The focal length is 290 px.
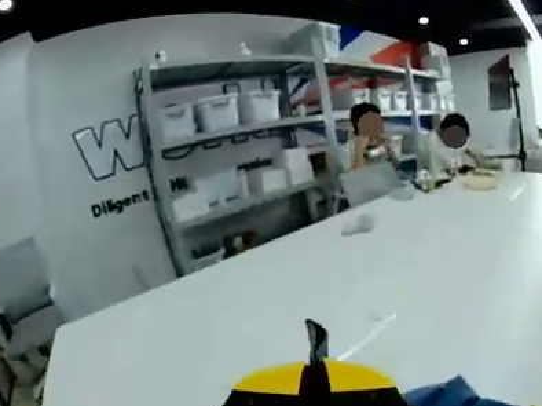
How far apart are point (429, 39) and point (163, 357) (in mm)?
5919

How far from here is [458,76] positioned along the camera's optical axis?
170.33 inches

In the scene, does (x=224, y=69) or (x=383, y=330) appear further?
(x=224, y=69)

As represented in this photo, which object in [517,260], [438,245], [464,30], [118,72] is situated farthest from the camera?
[464,30]

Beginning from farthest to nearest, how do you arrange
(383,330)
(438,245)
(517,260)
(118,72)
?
(118,72)
(438,245)
(517,260)
(383,330)

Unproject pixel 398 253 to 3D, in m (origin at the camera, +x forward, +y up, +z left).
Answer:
(0.746, -0.139, -0.351)

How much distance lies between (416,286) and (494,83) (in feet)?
6.491

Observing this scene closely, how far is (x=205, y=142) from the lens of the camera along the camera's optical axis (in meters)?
2.632

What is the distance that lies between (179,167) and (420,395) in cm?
250.7

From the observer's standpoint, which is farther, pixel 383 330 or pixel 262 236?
pixel 262 236

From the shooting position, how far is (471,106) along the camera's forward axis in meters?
4.152

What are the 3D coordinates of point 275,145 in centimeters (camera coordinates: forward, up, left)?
(303.0, 60.5, -4.2)

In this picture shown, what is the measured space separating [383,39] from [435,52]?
1056mm

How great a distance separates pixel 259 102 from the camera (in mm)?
2198

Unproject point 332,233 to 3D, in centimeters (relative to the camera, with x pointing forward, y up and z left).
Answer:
(102.4, -10.7, -21.8)

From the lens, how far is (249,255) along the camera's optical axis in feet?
3.223

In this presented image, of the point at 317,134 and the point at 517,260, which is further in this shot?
the point at 317,134

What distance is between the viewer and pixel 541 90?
3162 mm

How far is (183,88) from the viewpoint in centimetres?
247.5

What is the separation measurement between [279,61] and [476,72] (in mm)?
4216

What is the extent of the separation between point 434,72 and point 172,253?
4.058 metres

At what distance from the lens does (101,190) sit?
7.076ft

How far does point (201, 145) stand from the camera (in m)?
2.612
